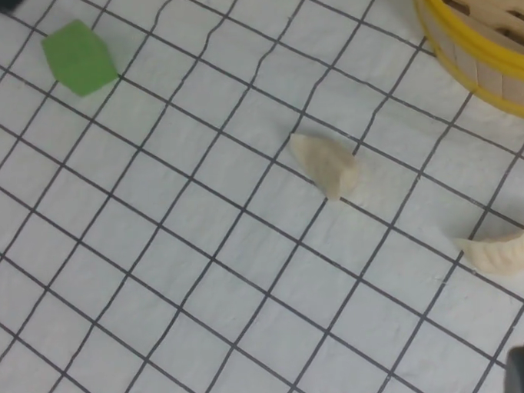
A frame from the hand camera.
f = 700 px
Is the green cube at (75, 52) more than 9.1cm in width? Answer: nope
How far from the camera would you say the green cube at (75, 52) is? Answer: 50.8cm
